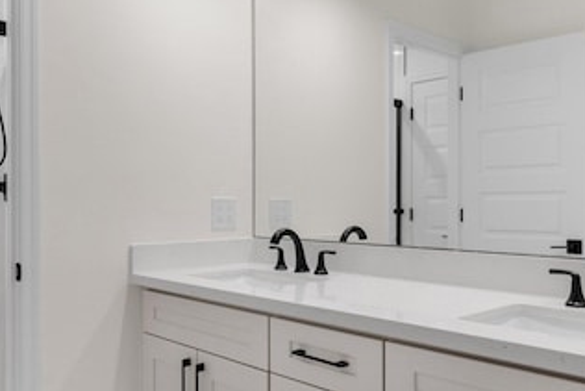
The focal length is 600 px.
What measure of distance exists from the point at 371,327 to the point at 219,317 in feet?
1.93

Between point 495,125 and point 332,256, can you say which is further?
point 332,256

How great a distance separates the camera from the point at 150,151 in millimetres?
2160

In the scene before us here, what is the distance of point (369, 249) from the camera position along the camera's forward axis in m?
2.08

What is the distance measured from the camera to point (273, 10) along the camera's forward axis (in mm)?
2453

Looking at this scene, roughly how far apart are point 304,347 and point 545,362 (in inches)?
24.3

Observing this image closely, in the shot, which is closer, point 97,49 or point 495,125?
point 495,125

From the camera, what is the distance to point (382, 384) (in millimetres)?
1292

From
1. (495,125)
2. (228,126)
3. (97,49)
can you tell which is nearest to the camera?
(495,125)

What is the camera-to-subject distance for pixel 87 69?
2.01 m

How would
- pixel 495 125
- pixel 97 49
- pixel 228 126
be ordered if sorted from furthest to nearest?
pixel 228 126
pixel 97 49
pixel 495 125

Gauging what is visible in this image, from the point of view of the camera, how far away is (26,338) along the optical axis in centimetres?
187

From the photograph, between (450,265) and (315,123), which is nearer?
(450,265)

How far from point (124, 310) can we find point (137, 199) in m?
0.39

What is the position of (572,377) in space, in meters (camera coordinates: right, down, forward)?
(0.47, 0.30, 1.01)

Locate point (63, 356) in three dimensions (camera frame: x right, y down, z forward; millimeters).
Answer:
(-746, 526, 1952)

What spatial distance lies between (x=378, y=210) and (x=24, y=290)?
117 centimetres

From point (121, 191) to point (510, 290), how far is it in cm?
129

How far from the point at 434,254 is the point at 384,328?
66 cm

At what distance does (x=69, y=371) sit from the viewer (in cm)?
197

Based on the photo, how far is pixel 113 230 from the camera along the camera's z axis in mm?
2066

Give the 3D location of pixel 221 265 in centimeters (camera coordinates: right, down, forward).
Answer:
(-28, 27, 232)

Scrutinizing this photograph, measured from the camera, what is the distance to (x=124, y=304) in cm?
210
